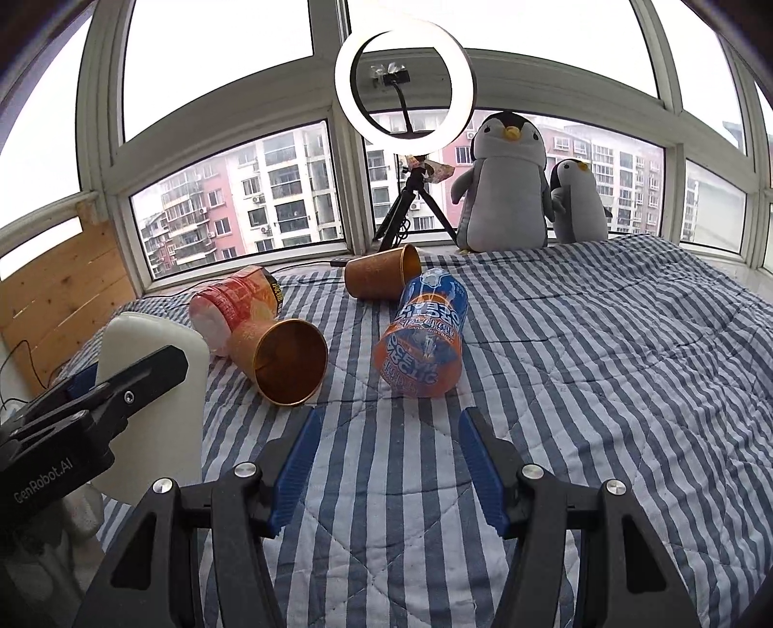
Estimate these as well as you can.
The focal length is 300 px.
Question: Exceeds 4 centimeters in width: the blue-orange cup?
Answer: yes

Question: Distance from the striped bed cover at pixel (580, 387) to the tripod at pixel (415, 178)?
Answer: about 41.3 centimeters

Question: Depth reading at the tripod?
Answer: about 45.7 centimeters

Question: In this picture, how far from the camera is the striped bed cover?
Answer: about 20.9 centimeters

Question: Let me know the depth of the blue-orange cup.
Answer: about 20.1 centimeters

